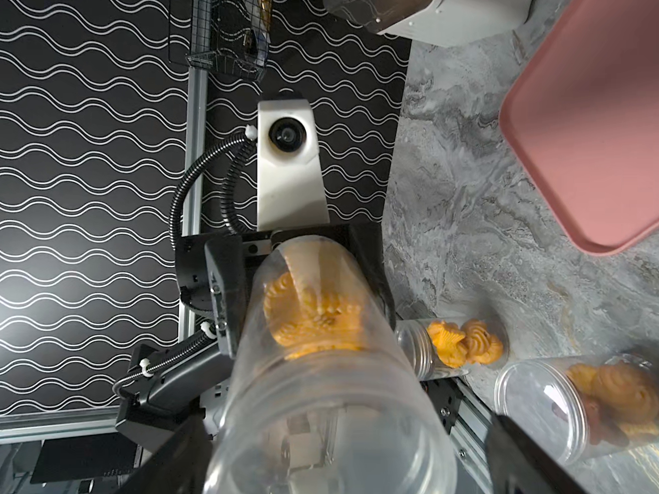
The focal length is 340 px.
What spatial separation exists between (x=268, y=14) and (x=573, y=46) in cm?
41.0

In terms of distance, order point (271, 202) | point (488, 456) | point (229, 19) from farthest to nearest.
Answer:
point (229, 19)
point (271, 202)
point (488, 456)

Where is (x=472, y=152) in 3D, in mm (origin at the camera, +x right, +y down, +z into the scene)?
(206, -126, 467)

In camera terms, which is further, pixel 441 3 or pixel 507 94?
pixel 507 94

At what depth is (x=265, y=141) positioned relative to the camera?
0.679 ft

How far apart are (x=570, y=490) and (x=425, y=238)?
20.46 inches

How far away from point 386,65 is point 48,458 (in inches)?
42.27

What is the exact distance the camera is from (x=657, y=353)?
0.249 m

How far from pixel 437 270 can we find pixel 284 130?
0.397 m

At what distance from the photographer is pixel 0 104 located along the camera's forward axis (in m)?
0.559

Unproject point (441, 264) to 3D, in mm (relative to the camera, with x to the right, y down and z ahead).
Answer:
(179, 25, 524)

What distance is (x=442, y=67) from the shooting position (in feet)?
1.796

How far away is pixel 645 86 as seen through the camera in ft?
0.863

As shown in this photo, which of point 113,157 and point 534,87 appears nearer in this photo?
point 534,87

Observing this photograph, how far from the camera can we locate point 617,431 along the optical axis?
22.4cm

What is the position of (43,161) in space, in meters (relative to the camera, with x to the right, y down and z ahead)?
(-0.474, -0.133, 0.591)

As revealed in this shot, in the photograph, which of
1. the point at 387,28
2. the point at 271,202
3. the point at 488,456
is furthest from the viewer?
the point at 387,28

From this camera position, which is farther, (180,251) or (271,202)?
(180,251)

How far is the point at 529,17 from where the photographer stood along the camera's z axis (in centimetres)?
38.4

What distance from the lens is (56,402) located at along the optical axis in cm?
69.3

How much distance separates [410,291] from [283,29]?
52.4 centimetres

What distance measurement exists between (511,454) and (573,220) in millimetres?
312

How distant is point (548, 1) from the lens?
0.359 m
